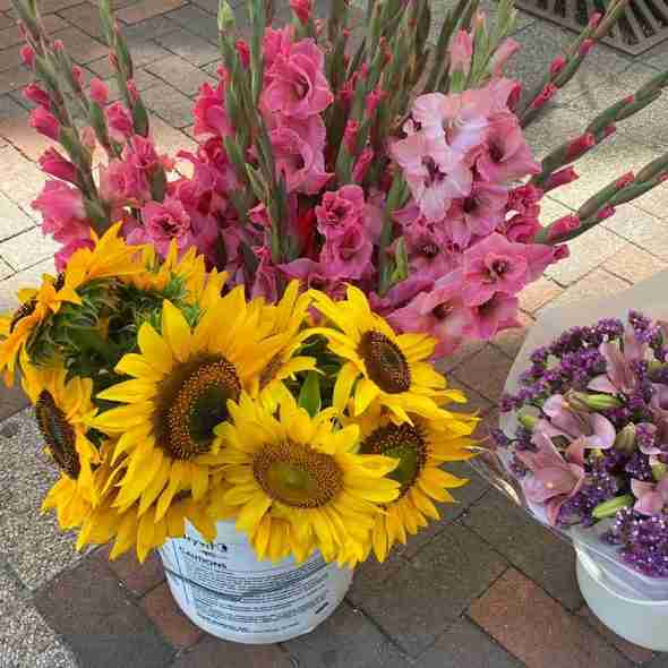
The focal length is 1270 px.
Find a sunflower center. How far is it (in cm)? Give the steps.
Location: (198, 407)
Edges: (173, 455), (222, 358)
Span in pixels = √((222 − 173)² + (455 − 358)²) = 109 px
Actual span ≈ 9.1 cm
Depth = focal length × actual span / span in pixels = 1270 × 9.1 / 109 = 106.0 cm
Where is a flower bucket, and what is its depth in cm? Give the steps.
Location: (248, 588)
Edges: (164, 567), (336, 606)
Span in pixels = √((336 − 164)² + (606 − 567)²) = 176 px
Actual span ≈ 20.1 cm
Depth = focal length × actual span / span in pixels = 1270 × 20.1 / 176 = 145.0 cm
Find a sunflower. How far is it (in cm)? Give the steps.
Location: (180, 401)
Edges: (123, 510), (237, 288)
Span in pixels = √((237 − 123)² + (510 − 288)²) = 250 px
Actual span ≈ 20.7 cm
Depth = focal length × actual span / span in pixels = 1270 × 20.7 / 250 = 105.2 cm
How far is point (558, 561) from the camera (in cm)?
172.4
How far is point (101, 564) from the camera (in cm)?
171.1
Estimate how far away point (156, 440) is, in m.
1.05
